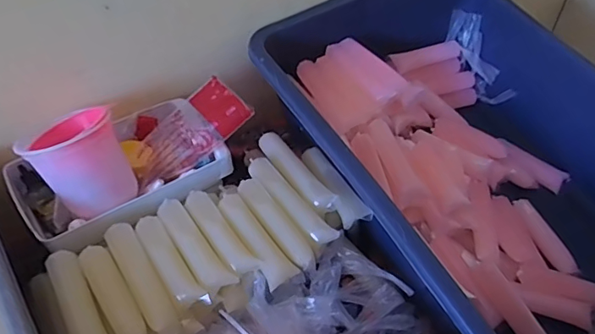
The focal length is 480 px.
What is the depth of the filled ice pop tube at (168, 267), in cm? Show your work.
Edges: (139, 220), (195, 303)
Physical size ≈ 9.3 cm
Size in pixels = √((195 − 139)² + (303 − 220)²) = 100 px
Distance = focal length × physical size ÷ size in pixels = 480 × 9.3 ÷ 100 = 44.6 cm
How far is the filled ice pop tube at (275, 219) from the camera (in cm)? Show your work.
Edges: (243, 180), (312, 267)
Physical size ≈ 11.1 cm
Size in pixels = √((312 − 243)² + (267 − 180)²) = 111 px
Distance = focal length × physical size ÷ size in pixels = 480 × 11.1 ÷ 111 = 48.0 cm
